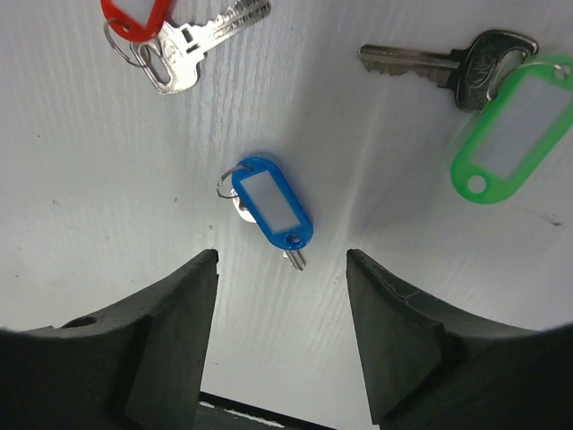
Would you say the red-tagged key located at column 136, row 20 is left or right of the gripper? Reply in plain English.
I'm going with left.
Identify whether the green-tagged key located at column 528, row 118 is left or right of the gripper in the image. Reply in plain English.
Right.
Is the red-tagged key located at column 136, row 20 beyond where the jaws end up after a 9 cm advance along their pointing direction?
nope
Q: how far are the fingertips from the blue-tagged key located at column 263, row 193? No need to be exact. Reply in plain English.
The blue-tagged key located at column 263, row 193 is 3 cm away.
